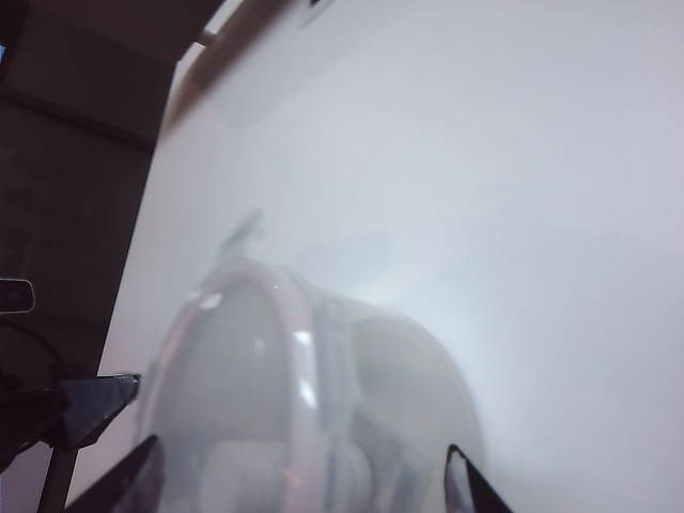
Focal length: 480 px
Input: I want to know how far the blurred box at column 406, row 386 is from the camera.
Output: Approximately 22.0 cm.
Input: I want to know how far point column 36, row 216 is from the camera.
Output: Approximately 233.8 cm.
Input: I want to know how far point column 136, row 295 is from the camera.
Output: Approximately 73.1 cm.
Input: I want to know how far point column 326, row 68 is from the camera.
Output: Approximately 38.0 cm.
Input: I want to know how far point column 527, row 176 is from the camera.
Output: Approximately 19.6 cm.
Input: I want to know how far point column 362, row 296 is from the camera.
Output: Approximately 26.7 cm.
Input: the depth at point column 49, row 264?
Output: Around 236.3 cm.
